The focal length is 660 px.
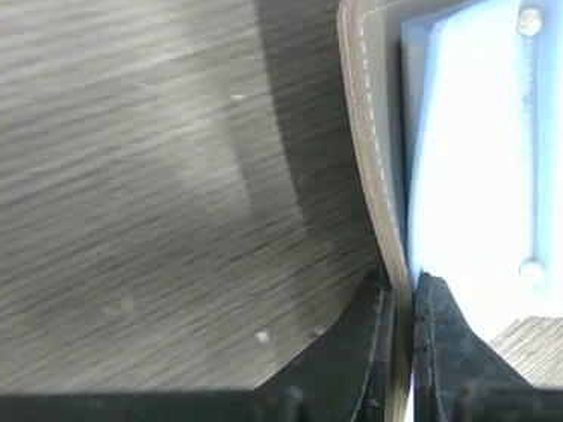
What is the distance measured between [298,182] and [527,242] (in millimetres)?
62

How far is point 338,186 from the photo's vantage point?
15.0 cm

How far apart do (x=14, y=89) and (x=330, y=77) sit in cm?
6.0

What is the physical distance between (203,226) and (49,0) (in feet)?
0.159

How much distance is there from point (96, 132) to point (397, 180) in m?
0.056

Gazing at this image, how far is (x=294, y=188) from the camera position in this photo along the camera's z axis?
14.4cm

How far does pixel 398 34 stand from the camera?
0.129 metres

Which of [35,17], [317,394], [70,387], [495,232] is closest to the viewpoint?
[317,394]

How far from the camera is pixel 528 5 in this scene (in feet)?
0.470

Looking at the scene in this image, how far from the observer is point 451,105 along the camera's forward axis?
13.3cm

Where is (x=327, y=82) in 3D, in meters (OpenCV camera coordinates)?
(0.010, -0.028, 0.141)

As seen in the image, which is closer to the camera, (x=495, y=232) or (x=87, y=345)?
(x=87, y=345)

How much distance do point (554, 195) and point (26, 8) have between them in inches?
4.69

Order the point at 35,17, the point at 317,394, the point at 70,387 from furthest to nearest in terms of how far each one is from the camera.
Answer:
1. the point at 70,387
2. the point at 35,17
3. the point at 317,394

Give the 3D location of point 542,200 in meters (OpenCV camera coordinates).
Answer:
(0.066, -0.003, 0.156)

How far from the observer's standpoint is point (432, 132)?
0.425 ft

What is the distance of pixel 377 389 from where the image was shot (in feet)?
0.314

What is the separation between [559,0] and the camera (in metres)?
0.143

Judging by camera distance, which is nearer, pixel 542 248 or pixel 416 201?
pixel 416 201

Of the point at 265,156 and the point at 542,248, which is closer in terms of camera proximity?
the point at 265,156

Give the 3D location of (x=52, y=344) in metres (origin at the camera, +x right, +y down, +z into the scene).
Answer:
(-0.040, 0.024, 0.127)

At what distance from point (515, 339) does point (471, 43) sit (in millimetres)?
110

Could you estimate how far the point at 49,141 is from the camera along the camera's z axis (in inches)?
4.64
